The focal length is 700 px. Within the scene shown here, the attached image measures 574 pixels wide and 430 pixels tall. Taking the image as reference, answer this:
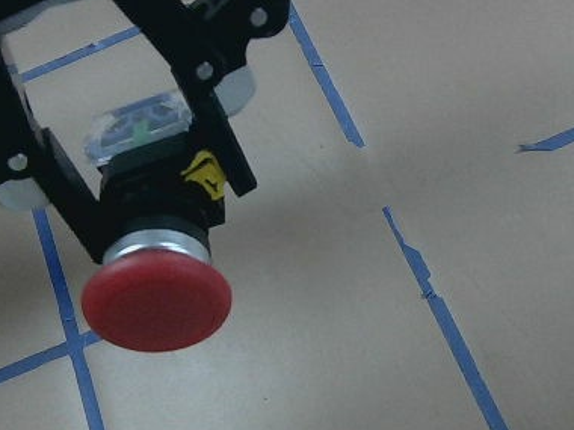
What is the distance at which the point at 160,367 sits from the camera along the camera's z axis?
1.537 ft

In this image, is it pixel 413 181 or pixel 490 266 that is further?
pixel 413 181

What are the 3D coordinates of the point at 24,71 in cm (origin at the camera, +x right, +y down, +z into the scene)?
(-21.6, -11.8, 59.3)

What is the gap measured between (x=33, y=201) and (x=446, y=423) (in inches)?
12.10

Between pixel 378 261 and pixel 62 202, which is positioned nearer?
pixel 62 202

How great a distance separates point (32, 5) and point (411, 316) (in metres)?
0.337

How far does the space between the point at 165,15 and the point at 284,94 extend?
36.0cm

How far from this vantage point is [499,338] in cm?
43.8

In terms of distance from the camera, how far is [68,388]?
0.475 m

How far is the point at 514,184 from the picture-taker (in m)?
0.478

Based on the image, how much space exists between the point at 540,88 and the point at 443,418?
0.247 m

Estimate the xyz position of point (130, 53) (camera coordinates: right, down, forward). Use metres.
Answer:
(-0.127, -0.131, 0.580)

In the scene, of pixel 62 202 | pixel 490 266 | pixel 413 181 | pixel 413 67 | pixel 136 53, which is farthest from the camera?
pixel 136 53

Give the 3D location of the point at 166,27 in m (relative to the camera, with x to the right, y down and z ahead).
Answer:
(-0.031, -0.048, 0.185)

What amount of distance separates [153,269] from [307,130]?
1.115 ft

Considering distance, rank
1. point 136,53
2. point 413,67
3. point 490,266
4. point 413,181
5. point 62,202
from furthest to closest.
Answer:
point 136,53 > point 413,67 > point 413,181 > point 490,266 > point 62,202

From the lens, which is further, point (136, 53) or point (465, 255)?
point (136, 53)

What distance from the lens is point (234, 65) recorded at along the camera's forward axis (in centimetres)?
20.0

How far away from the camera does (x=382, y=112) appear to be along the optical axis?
0.519 meters

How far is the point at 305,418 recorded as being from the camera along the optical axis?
17.27 inches

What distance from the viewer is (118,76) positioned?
573 mm

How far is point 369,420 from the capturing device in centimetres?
43.2
